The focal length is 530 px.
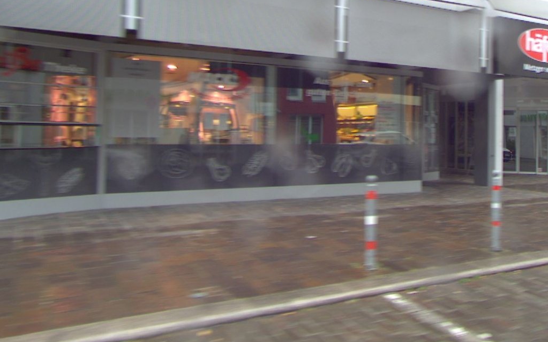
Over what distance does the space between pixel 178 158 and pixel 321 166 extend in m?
2.82

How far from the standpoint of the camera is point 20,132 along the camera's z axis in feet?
33.6

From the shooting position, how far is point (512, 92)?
55.9 feet

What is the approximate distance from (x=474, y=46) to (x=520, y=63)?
1.08 m

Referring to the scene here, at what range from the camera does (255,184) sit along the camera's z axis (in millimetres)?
9985

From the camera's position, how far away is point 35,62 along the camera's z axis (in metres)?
9.96

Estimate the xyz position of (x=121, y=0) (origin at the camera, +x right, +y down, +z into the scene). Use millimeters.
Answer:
(-1868, -2036, 6653)

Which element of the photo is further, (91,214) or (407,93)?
(407,93)

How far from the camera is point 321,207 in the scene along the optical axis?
8.66 metres

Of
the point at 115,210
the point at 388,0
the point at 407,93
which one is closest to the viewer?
the point at 388,0

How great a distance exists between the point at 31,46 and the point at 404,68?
733 centimetres

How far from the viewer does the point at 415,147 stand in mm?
11464

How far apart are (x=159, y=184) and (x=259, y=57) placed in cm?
285

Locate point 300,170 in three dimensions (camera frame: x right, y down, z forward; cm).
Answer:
(52, -1, 1025)

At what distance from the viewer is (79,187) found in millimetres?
8707

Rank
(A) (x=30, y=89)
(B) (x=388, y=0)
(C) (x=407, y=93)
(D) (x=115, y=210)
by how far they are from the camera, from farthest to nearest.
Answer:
(C) (x=407, y=93), (A) (x=30, y=89), (D) (x=115, y=210), (B) (x=388, y=0)

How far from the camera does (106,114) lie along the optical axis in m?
8.91

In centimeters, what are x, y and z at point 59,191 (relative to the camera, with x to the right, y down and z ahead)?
(-321, 27, 849)

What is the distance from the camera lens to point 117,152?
354 inches

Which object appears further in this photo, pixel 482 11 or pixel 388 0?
pixel 482 11

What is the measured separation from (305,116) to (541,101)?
34.4 feet

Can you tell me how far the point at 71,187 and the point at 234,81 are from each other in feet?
10.4
